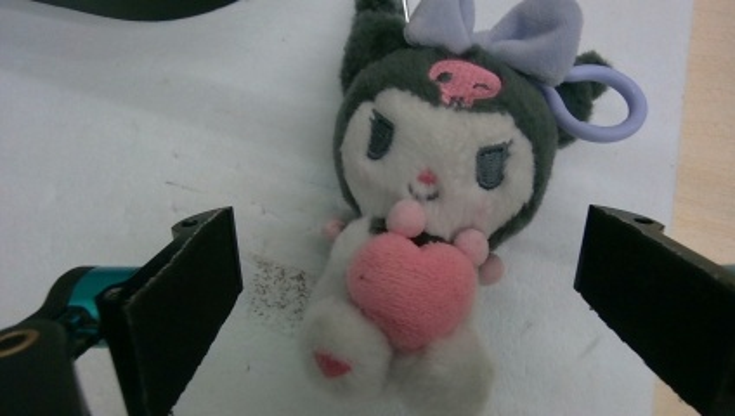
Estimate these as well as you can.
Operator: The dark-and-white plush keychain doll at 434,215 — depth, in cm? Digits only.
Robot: 9.4
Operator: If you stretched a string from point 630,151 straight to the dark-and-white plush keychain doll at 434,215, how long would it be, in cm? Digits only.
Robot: 10.0
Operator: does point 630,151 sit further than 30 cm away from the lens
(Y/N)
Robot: N
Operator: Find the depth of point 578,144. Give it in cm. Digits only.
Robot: 14.4
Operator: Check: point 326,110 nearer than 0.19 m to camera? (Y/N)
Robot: Y
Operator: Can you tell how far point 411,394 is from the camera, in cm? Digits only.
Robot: 8.3
